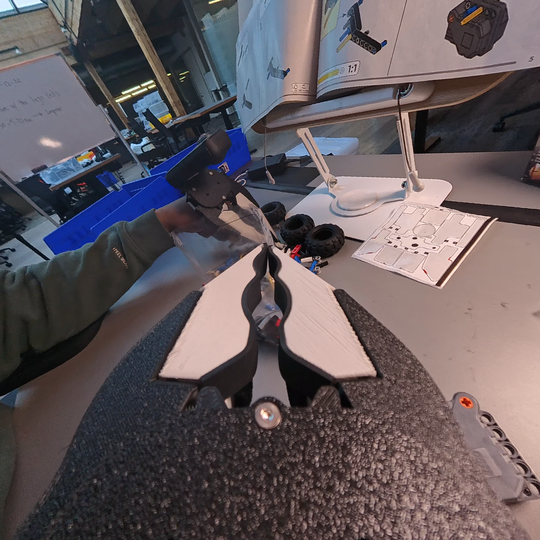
distance camera point (380, 137)
roughly 2246 millimetres

Calculate the distance from point (105, 47) to point (409, 54).
roughly 7713 millimetres

is the camera less than 400 millimetres away from point (409, 54)
yes

From the camera's point of view, is point (534, 276) or point (248, 293) farther away?
point (534, 276)

Who's farther from the camera here, point (59, 130) or point (105, 47)?
point (105, 47)

I'm wondering how far point (380, 137) is from point (59, 130).
roughly 2866 millimetres

